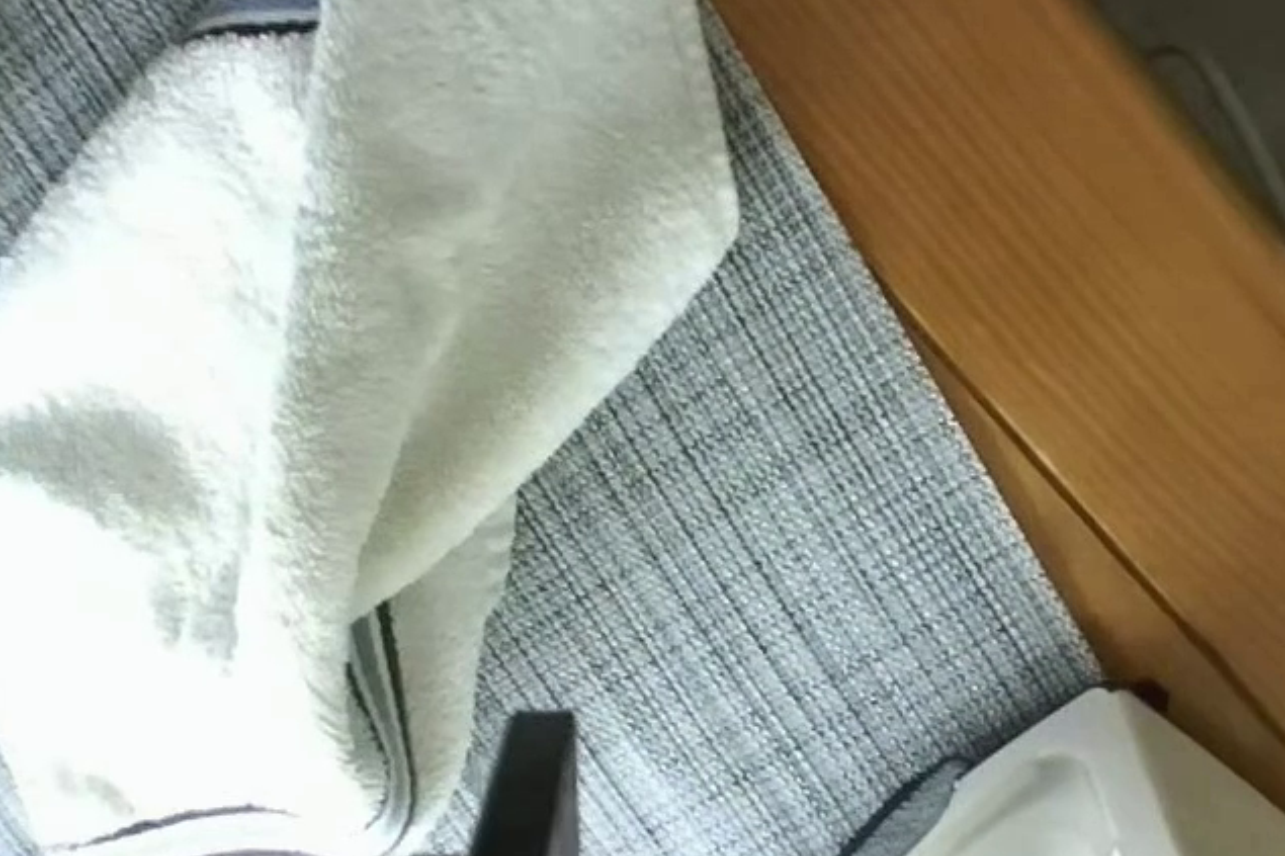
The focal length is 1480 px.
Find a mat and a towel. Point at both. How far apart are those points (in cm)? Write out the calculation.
Mat: at (792, 502), depth: about 39.9 cm
Towel: at (316, 361), depth: about 33.2 cm
Gap in the image plane: about 11.4 cm
Depth gap = 39.9 - 33.2 = 6.7 cm
Distance = sqrt(gap in the image plane^2 + depth gap^2) = sqrt(11.4^2 + 6.7^2) = 13.2 cm
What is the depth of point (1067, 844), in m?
0.354
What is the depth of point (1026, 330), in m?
0.385
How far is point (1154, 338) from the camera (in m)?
0.384
